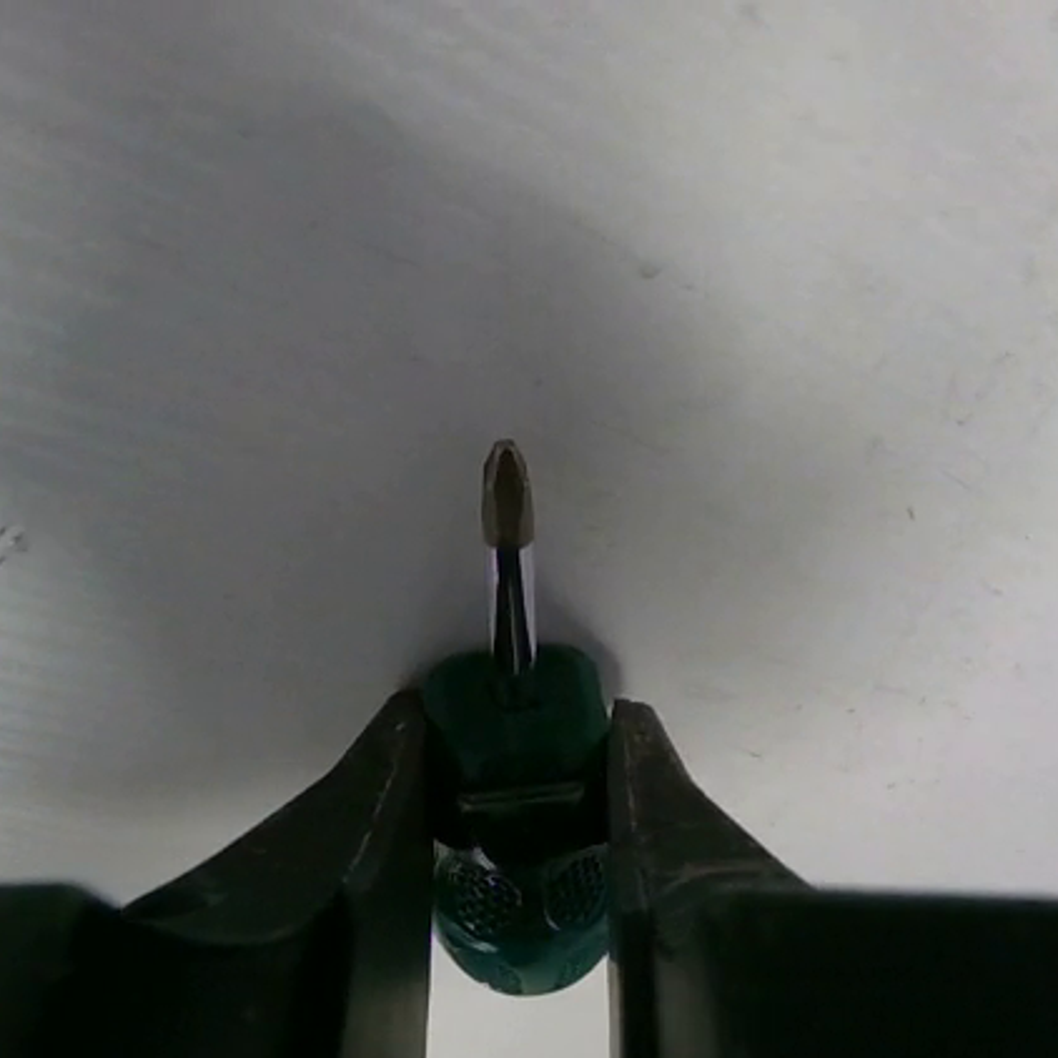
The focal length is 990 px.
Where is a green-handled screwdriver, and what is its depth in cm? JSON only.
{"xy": [520, 720], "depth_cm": 13.4}
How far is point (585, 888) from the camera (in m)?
0.15
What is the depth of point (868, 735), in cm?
18.1
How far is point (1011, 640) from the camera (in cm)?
16.5
